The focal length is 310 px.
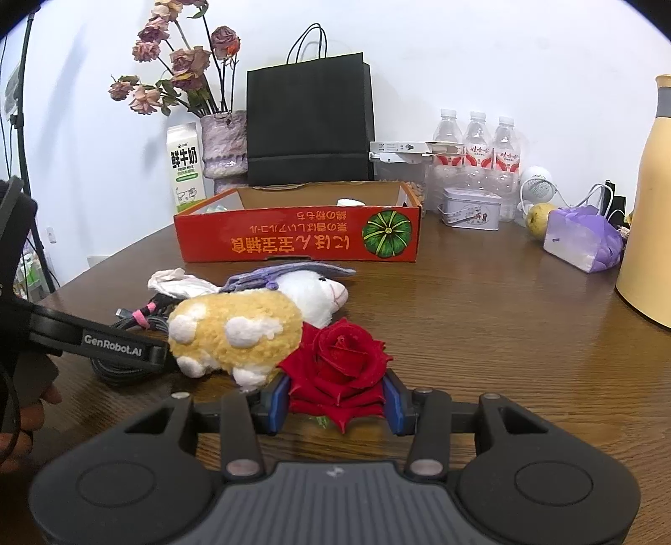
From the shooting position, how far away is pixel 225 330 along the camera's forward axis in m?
0.172

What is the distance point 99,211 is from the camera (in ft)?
2.990

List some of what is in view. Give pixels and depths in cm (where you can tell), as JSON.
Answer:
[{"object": "purple bag", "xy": [583, 239], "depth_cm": 33.8}, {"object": "purple vase", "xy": [222, 143], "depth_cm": 56.6}, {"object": "black paper bag", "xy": [310, 122], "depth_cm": 52.0}, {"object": "pear", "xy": [539, 218], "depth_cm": 43.1}, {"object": "tin", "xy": [470, 208], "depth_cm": 49.5}, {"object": "yellow jug", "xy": [646, 201]}]

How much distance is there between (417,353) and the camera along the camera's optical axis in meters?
0.226

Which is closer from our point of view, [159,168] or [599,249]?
[599,249]

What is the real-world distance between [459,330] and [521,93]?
0.587m

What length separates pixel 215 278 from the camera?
1.171 ft

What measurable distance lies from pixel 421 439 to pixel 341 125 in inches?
22.33

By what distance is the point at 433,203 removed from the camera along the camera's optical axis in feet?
1.944

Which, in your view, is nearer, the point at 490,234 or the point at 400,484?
the point at 400,484

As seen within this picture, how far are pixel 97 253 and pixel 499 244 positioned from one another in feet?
4.610

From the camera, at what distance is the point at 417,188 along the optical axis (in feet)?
1.773

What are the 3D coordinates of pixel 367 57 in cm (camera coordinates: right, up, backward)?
(6.6, 52.7, -51.6)

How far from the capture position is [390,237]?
36.3 cm

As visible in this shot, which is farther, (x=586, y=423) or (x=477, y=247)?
(x=477, y=247)

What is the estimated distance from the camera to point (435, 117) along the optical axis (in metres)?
0.550

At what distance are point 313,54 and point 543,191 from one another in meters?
0.574

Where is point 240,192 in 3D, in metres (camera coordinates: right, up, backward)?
(-0.192, 0.219, -0.572)
